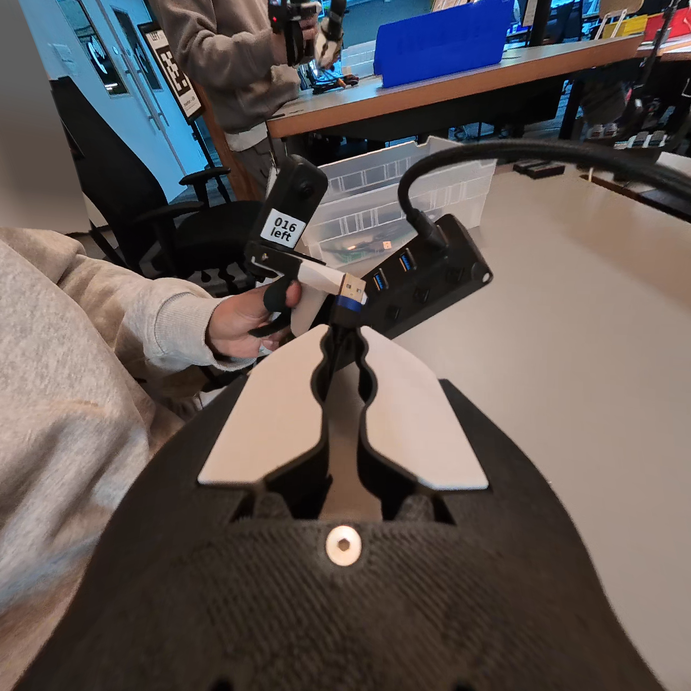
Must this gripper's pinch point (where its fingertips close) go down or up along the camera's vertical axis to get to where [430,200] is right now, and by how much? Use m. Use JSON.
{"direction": "up", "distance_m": 0.203}

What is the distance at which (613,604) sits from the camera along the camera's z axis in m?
0.154

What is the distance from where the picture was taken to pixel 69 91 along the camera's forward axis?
102.6 cm

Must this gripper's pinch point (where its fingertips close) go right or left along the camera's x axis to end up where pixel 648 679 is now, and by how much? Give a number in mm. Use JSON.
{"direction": "right", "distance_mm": 43}

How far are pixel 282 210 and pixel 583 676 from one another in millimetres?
312

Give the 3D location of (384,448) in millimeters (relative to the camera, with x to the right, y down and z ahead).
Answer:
(10, 26, 73)

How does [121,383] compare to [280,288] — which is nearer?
[280,288]

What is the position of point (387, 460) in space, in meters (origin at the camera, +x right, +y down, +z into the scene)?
(0.010, 0.028, 0.069)

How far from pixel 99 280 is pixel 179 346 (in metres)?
0.144

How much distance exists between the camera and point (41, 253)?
301 millimetres

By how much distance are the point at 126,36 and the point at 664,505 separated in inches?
237.55

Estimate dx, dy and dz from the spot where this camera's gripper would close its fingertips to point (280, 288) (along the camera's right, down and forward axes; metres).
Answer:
(-0.051, -0.038, 0.082)

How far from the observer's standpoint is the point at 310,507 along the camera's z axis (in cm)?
21.5

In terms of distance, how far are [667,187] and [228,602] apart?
0.400ft

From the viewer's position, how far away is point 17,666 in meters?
0.182

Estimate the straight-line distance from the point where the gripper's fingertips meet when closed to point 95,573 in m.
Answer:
0.115

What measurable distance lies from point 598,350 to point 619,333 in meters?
0.033

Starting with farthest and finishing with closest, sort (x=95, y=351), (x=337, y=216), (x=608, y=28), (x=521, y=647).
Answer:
(x=608, y=28), (x=337, y=216), (x=95, y=351), (x=521, y=647)

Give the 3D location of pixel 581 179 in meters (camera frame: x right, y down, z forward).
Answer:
(0.435, -0.307, 0.535)

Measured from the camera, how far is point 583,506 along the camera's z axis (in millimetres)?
187

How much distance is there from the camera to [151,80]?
159.06 inches

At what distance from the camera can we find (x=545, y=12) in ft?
3.527

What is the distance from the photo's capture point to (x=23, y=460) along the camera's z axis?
0.190m

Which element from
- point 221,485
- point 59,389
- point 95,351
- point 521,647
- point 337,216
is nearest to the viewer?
point 521,647

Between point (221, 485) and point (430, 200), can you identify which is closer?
point (221, 485)

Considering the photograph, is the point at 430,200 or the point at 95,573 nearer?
the point at 95,573

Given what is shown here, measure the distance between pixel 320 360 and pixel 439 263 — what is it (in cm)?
11.1
